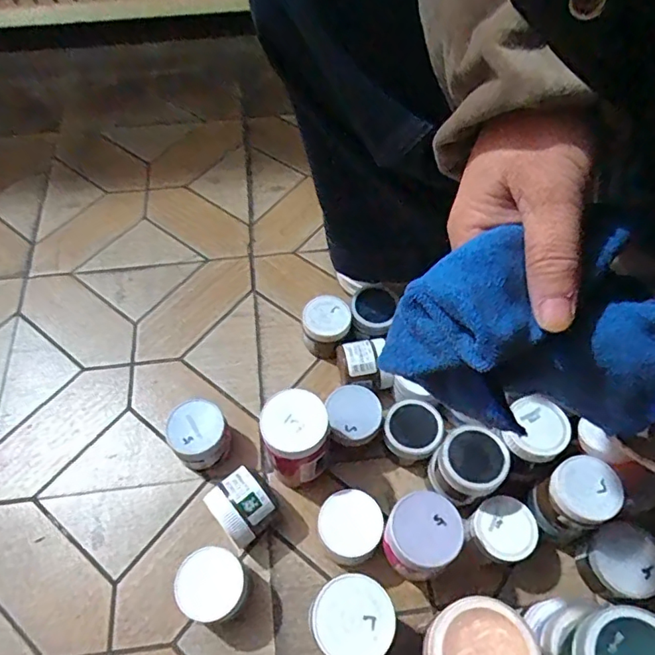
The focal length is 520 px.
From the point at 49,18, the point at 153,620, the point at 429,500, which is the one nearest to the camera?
the point at 429,500

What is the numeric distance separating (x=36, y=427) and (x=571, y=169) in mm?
583

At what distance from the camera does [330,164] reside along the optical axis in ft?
1.542

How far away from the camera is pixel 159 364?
2.023 feet

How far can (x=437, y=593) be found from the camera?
0.496 meters

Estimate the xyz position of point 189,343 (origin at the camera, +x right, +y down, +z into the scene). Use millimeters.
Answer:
(-167, 20, 633)

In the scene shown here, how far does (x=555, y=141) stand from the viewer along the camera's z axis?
0.215 meters

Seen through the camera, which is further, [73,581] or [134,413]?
[134,413]

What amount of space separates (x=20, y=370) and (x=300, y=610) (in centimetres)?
41.7

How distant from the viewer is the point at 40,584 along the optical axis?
497 mm

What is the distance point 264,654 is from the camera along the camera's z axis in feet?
1.539

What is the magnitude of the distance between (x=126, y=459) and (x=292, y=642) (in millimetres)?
249

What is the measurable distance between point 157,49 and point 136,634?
858 millimetres

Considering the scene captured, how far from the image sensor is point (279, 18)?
355 millimetres

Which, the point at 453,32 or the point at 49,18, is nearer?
the point at 453,32

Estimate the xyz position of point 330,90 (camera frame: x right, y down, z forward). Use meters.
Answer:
(0.002, -0.187, 0.414)

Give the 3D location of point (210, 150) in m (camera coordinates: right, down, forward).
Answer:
(-0.189, -0.286, 0.844)

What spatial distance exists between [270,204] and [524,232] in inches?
22.04

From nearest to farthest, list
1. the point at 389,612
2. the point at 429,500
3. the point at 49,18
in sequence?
the point at 389,612 → the point at 429,500 → the point at 49,18

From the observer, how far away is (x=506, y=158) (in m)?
0.225

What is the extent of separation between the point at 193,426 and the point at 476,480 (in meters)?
0.274

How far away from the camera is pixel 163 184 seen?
76.7cm

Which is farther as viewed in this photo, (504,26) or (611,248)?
(611,248)
